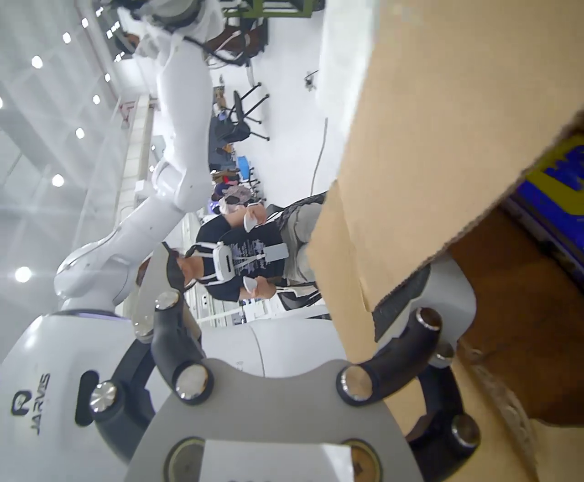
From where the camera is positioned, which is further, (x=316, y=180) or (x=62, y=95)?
(x=62, y=95)

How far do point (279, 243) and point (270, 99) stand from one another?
7.852 feet

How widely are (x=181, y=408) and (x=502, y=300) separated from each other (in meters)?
0.142

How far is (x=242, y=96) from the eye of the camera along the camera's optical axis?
3208 millimetres

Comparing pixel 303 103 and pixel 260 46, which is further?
pixel 260 46

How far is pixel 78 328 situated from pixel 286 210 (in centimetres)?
90.0

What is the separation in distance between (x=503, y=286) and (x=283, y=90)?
267.5 centimetres

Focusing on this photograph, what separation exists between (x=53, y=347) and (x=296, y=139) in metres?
2.301

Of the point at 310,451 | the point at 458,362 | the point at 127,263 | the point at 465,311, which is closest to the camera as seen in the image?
the point at 310,451

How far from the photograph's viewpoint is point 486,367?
88 millimetres

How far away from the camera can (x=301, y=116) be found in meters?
2.010

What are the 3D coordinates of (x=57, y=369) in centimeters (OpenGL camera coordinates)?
(-30.5, -18.4, -27.3)

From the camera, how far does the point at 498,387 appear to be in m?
0.082

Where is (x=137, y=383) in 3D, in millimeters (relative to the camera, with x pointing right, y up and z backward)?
(-49, -50, -71)

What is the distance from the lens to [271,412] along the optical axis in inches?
2.06

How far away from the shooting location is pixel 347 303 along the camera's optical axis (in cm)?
19.6

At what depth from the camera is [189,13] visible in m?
0.208

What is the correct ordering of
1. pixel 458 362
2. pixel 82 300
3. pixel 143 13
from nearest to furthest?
pixel 458 362 → pixel 143 13 → pixel 82 300

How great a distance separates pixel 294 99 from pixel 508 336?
2406 mm

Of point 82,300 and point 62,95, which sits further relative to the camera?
point 62,95

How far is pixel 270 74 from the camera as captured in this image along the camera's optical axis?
251.0 cm

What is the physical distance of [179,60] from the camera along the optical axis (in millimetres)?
260

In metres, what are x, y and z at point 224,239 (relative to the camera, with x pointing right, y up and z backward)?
(-0.272, -0.024, -1.026)
